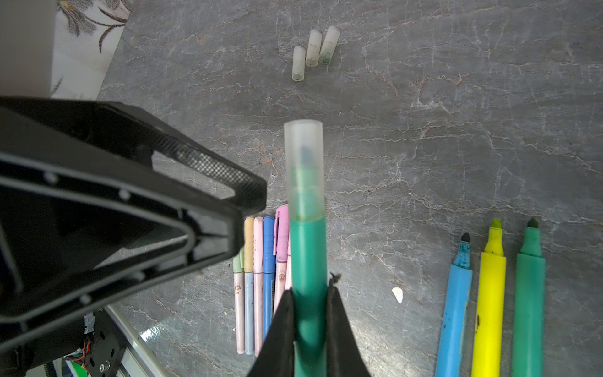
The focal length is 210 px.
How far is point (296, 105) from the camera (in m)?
0.27
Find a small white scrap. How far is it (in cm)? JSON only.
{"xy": [396, 289], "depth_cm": 19.4}
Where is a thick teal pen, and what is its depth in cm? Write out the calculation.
Location: (302, 131)
Edges: (291, 249), (326, 247)
Size in the image = sqrt((326 - 291)^2 + (249 - 247)^2) = 35 px
Physical size ≈ 1.4 cm
Depth = focal length * physical size / size in the image = 210 * 1.4 / 35 = 8.4 cm
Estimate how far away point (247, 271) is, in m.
0.24
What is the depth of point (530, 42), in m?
0.18
